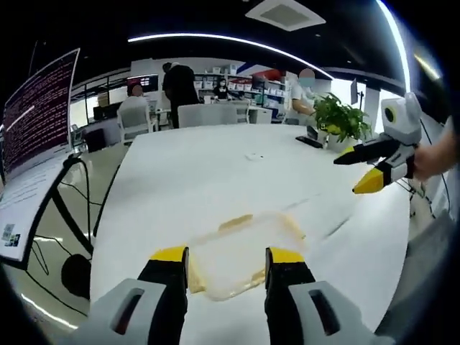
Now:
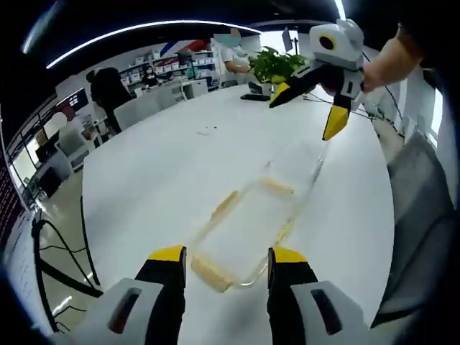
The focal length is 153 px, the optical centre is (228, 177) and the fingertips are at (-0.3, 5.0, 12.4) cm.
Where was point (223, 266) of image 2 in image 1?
[206, 272]
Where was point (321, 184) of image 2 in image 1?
[334, 241]
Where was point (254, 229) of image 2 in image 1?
[251, 254]
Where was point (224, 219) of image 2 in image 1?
[228, 236]
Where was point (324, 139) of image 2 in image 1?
[354, 191]
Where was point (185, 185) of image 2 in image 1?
[212, 194]
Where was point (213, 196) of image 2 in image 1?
[230, 212]
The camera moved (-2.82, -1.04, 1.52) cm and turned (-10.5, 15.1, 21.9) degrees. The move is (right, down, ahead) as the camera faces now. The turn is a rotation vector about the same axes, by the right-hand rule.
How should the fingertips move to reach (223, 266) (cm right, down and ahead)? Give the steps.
Match in image 1: (206, 272)
Lens distortion: too large to triangulate
Estimated depth ≈ 18.1 cm
Right of the camera ≈ -0.7 cm
Down from the camera ≈ 12.0 cm
From the fingertips = (right, down, depth) - fingertips = (-0.7, 12.0, 18.1) - (-0.3, 5.0, 12.4) = (-0.4, 7.0, 5.7) cm
Between the fingers? no
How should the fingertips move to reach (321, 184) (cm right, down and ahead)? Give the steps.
Match in image 1: (334, 241)
Lens distortion: too large to triangulate
Estimated depth ≈ 26.7 cm
Right of the camera ≈ 18.9 cm
Down from the camera ≈ 1.3 cm
From the fingertips = (right, down, depth) - fingertips = (18.9, 1.3, 26.7) - (-0.3, 5.0, 12.4) = (19.2, -3.7, 14.3) cm
Between the fingers? no
